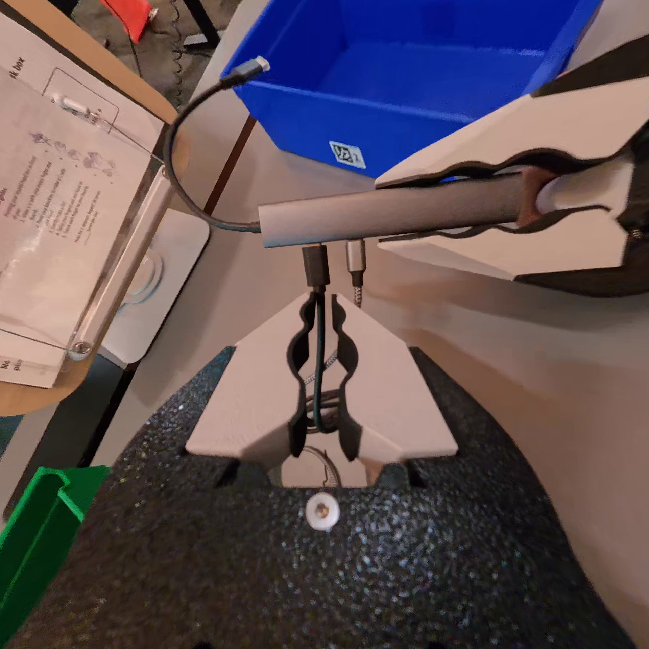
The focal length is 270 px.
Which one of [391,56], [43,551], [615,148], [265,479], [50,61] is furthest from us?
[391,56]

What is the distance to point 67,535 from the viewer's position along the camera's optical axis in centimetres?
27.1

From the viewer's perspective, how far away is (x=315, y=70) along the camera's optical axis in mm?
368

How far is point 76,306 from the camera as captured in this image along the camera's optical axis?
0.250 m

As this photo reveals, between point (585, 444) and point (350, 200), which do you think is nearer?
point (350, 200)

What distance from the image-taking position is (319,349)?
0.154 metres

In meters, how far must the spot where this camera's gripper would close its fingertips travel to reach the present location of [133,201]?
0.246

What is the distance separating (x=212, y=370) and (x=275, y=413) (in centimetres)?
2.7

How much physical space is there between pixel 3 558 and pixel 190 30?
10.114 feet

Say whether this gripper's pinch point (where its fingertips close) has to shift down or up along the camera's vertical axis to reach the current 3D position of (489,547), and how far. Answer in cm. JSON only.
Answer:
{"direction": "down", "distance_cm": 5.2}

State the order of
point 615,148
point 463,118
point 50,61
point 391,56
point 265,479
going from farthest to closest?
1. point 391,56
2. point 50,61
3. point 463,118
4. point 615,148
5. point 265,479

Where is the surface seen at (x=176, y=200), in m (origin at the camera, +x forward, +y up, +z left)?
(0.431, 0.197, 0.234)

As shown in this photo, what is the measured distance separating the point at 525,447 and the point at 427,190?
0.211 meters

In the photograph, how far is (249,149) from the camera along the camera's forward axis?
1.324ft

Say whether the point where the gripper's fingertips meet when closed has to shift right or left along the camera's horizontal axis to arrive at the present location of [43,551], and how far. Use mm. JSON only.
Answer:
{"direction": "left", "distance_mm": 264}

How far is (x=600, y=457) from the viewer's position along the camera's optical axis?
0.197m

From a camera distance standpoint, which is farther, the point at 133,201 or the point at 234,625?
the point at 133,201

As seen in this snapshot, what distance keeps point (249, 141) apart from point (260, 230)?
0.367 meters

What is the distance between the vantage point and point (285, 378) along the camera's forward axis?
3.29 inches

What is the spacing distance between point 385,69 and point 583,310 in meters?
0.369

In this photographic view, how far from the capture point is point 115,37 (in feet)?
7.971

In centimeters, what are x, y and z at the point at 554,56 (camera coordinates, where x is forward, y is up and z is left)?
(22.3, 22.0, -18.9)

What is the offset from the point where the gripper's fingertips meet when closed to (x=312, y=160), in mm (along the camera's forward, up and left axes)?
(205, 201, 16)

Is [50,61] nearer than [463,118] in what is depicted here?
No

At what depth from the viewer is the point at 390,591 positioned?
41 millimetres

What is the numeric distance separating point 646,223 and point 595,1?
0.271 metres

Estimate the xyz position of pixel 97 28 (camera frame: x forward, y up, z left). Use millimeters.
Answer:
(2606, 2836, 2173)
